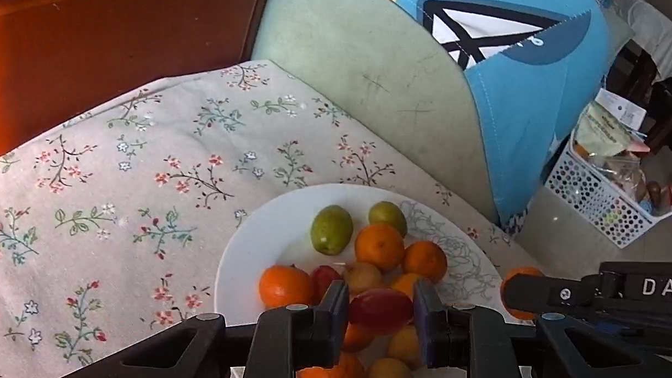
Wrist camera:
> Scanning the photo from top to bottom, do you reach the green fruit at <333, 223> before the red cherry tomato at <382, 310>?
Yes
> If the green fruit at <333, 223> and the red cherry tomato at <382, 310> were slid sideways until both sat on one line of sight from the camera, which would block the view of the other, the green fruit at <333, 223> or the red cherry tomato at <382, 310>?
The red cherry tomato
